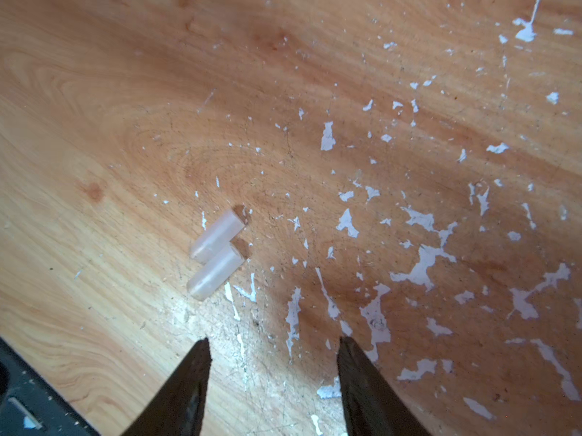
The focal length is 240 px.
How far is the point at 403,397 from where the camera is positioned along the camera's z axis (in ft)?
0.469

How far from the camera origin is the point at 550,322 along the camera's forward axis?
0.471 ft

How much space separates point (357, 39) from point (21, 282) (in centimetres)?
29.6

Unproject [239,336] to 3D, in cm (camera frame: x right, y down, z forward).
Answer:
(-3.3, 7.0, 15.3)

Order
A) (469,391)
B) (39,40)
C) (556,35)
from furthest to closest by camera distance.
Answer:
1. (39,40)
2. (556,35)
3. (469,391)

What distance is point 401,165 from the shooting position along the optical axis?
0.160 m

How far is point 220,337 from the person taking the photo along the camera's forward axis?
0.505ft

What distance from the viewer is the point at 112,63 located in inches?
7.38

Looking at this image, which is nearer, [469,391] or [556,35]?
[469,391]

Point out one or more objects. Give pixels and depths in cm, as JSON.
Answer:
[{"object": "pale brown wooden tabletop", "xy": [85, 113], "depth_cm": 18.4}]

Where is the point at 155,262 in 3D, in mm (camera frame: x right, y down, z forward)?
(-94, 28, 164)

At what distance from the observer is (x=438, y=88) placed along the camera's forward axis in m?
0.165

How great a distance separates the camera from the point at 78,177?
177mm

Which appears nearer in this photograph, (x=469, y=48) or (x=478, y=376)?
(x=478, y=376)

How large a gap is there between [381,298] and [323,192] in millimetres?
70

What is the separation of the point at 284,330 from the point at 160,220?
0.109 m

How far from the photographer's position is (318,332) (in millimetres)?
150

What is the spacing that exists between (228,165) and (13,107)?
0.662 ft
